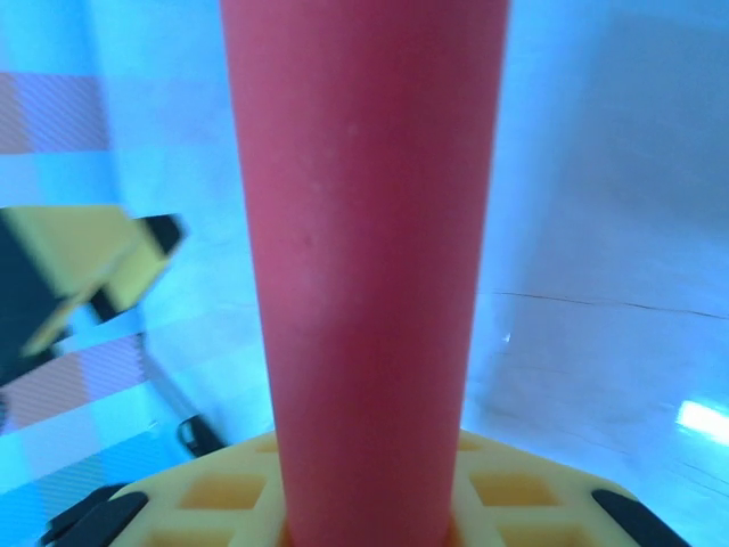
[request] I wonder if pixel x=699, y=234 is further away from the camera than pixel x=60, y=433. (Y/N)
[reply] N.
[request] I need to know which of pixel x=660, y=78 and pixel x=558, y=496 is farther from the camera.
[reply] Pixel x=660, y=78.
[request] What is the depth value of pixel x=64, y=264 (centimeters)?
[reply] 15.6 centimeters.
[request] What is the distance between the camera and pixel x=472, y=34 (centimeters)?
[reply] 3.9 centimeters.
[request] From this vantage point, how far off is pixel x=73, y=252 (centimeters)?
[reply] 16.0 centimeters.
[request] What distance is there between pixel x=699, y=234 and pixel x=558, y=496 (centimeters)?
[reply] 9.5 centimeters.
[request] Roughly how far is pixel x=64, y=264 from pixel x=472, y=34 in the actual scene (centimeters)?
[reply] 16.4 centimeters.
